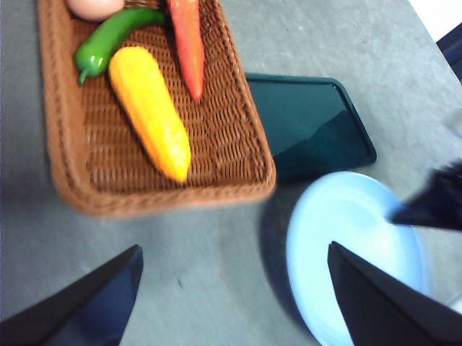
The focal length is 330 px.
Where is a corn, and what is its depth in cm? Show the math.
Position in the image: (137, 79)
Edge pixels: (123, 47), (180, 181)
Apparent size = √((180 − 123)² + (181 − 47)²) = 146 px
True size ≈ 13.8 cm
Distance from the camera = focal length × true size ÷ apparent size = 330 × 13.8 ÷ 146 = 31.2 cm
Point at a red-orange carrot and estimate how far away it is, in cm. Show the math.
Position in the image: (182, 11)
Edge pixels: (178, 51), (203, 47)
Apparent size = √((203 − 178)² + (51 − 47)²) = 25 px
True size ≈ 2.9 cm
Distance from the camera = focal length × true size ÷ apparent size = 330 × 2.9 ÷ 25 = 38.3 cm
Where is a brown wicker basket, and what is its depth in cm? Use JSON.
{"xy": [103, 172], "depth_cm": 29.7}
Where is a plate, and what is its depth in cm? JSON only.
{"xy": [343, 207], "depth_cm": 43.2}
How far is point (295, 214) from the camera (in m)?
0.372
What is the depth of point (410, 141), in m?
0.626
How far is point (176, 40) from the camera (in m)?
0.378
